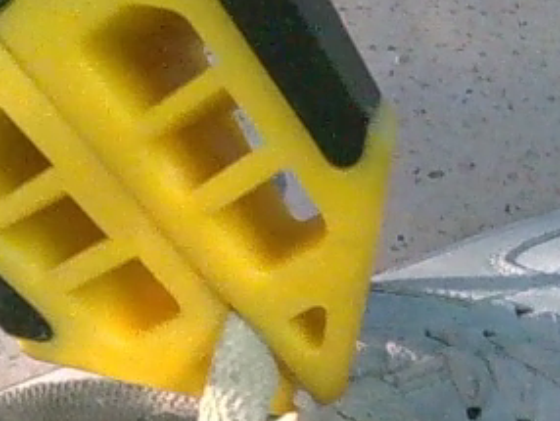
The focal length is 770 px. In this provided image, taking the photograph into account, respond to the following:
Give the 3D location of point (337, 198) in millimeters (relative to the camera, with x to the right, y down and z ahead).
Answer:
(6, -1, 83)

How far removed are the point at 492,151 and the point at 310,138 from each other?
0.707ft

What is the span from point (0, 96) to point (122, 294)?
0.096ft

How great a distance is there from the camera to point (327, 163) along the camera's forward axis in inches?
3.17

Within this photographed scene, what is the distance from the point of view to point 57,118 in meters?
0.08

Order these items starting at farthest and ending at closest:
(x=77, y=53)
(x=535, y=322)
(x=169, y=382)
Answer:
(x=535, y=322) > (x=169, y=382) > (x=77, y=53)

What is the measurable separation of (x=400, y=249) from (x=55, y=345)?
183 millimetres

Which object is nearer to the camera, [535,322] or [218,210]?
[218,210]

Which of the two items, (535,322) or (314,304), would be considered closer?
(314,304)

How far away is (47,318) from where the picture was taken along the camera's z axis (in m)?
0.09

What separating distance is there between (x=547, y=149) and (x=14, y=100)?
0.24m

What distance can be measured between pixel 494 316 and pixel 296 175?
0.10m

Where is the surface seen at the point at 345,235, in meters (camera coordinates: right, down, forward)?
(0.007, 0.003, 0.085)

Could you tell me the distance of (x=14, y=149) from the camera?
85mm

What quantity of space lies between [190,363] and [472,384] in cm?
6.8

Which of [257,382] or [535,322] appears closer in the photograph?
[257,382]

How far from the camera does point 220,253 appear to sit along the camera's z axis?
85mm

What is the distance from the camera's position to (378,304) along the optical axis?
0.15 m

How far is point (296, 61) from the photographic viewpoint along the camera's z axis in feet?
0.25

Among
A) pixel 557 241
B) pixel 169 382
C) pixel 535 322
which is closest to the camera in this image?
pixel 169 382

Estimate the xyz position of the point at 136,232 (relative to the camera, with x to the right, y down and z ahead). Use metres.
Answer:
(-0.016, 0.002, 0.084)

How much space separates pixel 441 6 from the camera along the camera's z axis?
12.84 inches

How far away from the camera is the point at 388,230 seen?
0.872ft
